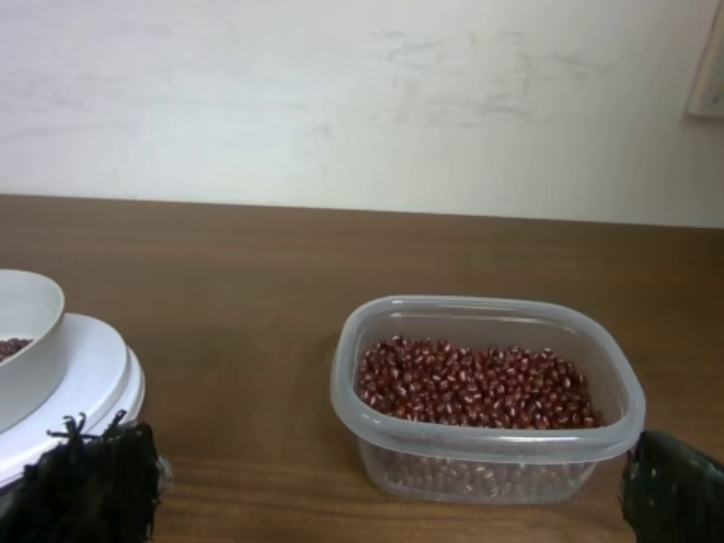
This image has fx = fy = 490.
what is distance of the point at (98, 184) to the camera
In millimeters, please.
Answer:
~637mm
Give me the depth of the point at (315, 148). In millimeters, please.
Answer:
~591mm
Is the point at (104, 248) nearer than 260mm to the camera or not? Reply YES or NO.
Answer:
NO
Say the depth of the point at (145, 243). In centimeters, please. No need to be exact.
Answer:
~54cm
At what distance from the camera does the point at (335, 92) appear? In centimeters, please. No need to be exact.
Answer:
~56cm
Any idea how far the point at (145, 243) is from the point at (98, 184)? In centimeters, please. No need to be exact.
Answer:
~16cm
